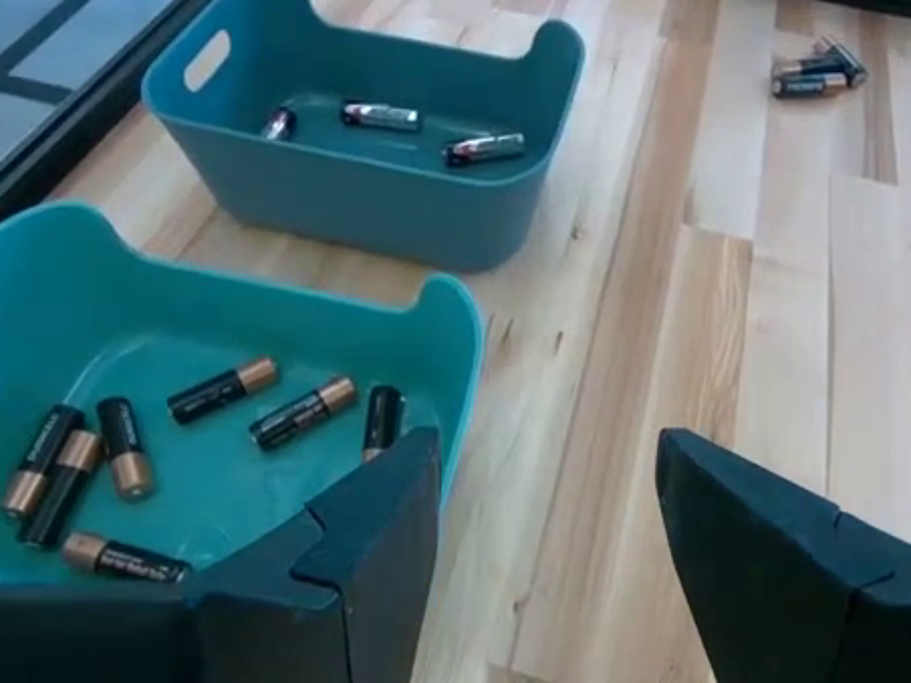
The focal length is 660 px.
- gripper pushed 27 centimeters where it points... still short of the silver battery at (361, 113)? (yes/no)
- Yes
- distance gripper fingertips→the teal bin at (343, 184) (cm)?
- 23.8 centimeters
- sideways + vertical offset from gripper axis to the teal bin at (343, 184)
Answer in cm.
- Left by 8.3 centimeters and up by 2.4 centimeters
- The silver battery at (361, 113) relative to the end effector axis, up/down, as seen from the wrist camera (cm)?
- Up by 5.5 centimeters
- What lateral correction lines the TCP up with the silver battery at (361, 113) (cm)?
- Left by 9.6 centimeters
